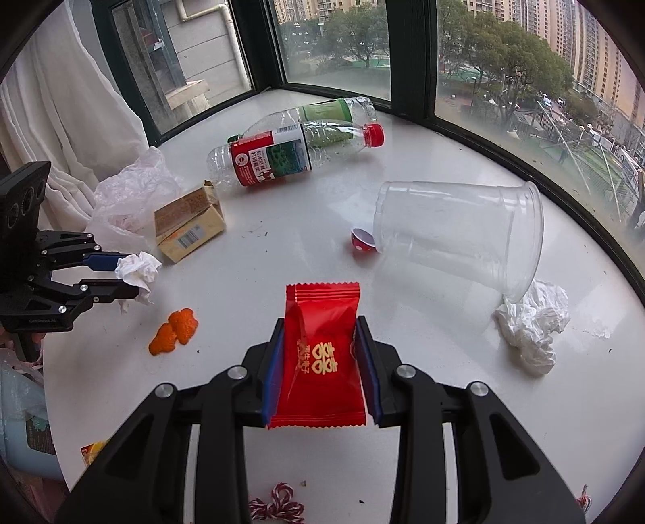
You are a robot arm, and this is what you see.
Which sits closer to the camera, the surface at (x=497, y=129) or the surface at (x=196, y=125), in this frame? Reply in plain English.
=> The surface at (x=497, y=129) is closer to the camera.
Please verify whether the lens is less than 480 millimeters from the surface at (x=211, y=268).
=> Yes.
Kindly provide the distance between the surface at (x=196, y=125) and the surface at (x=424, y=217). A rough figure will do. Reply in plain English.
=> It comes to 661 millimeters.
From the camera's point of view, which is nearer: the surface at (x=424, y=217) or the surface at (x=338, y=194)? Reply in plain English.
=> The surface at (x=424, y=217) is in front.
please estimate depth for the surface at (x=437, y=83)
A rough figure will do. Reply in plain English.
=> About 282 millimeters from the camera.
What's the depth to the surface at (x=409, y=106)? A rough figure will do. Reply in plain English.
=> Looks like 343 millimeters.
